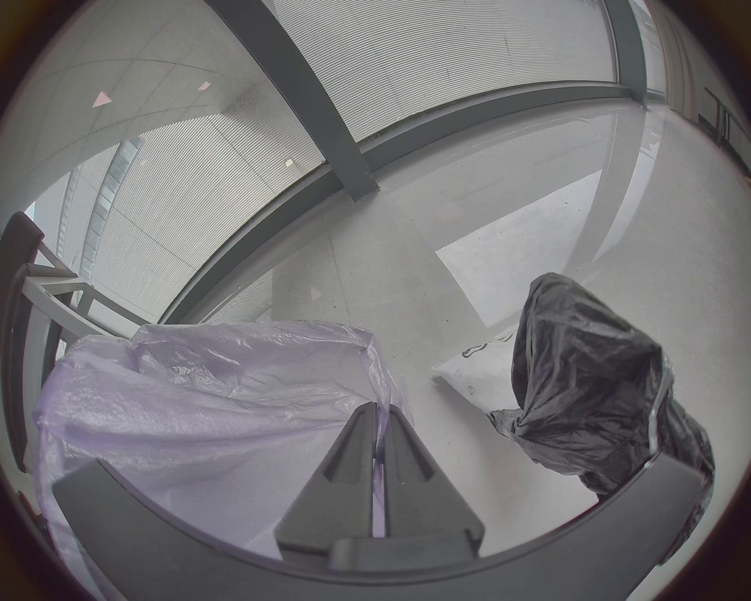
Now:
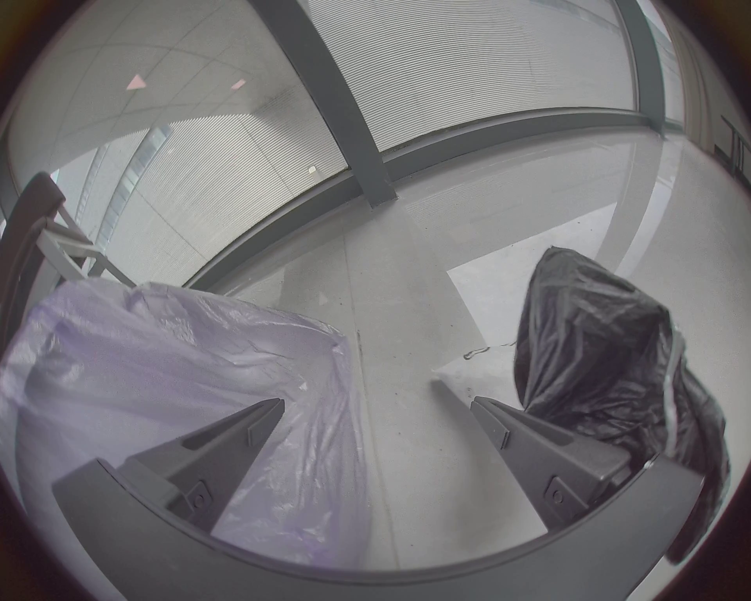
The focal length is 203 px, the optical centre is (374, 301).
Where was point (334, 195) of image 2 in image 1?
[315, 192]
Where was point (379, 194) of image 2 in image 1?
[361, 187]
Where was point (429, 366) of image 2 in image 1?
[429, 363]
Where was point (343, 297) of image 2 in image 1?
[336, 300]
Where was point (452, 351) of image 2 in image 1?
[450, 347]
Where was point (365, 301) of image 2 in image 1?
[359, 301]
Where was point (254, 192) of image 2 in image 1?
[232, 198]
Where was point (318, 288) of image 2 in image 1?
[309, 291]
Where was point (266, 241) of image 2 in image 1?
[251, 246]
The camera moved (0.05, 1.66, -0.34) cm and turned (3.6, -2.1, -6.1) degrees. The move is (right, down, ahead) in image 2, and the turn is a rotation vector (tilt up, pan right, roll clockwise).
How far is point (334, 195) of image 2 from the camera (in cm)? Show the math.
Match in image 1: (315, 192)
Lens distortion: too large to triangulate
Estimated depth: about 47.1 cm
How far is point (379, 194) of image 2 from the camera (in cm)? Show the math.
Match in image 1: (361, 187)
Lens distortion: too large to triangulate
Estimated depth: about 40.4 cm
